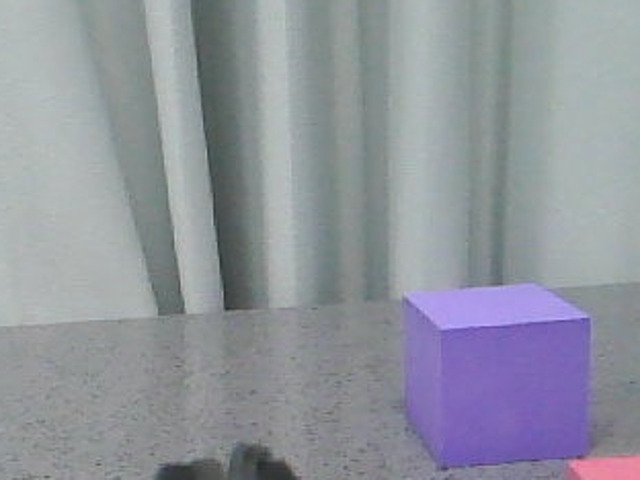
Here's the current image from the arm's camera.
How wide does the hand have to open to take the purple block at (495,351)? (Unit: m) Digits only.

0.077

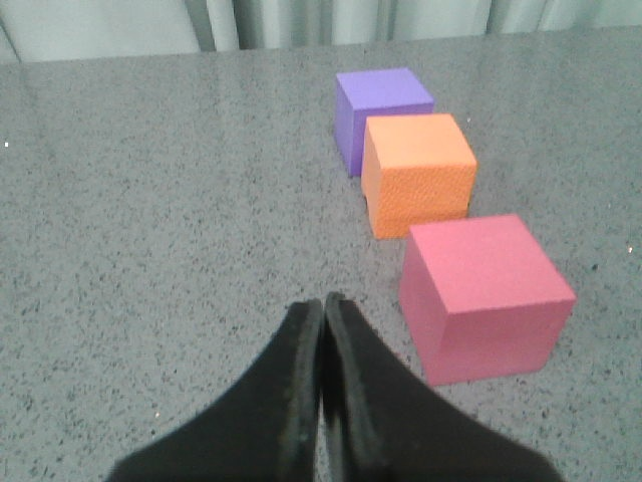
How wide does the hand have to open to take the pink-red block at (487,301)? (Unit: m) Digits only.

0.087

